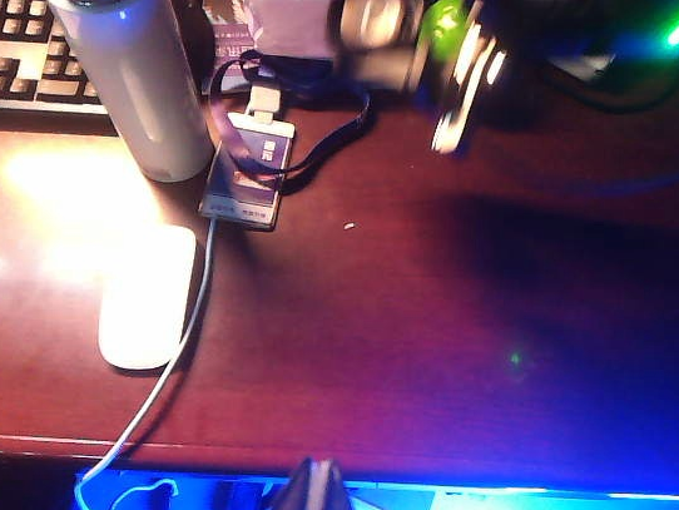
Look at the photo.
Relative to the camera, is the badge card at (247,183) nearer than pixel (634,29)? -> No.
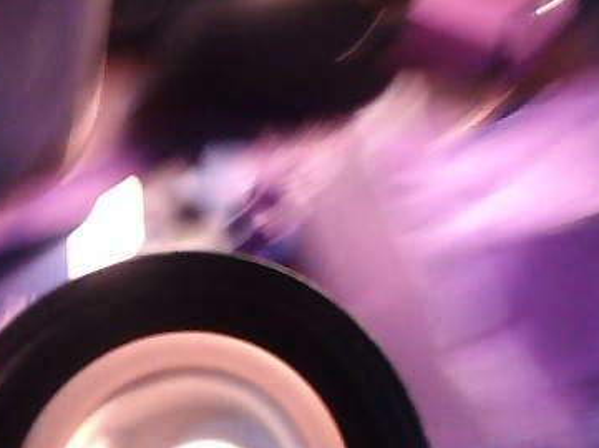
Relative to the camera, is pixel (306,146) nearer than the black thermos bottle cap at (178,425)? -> No.
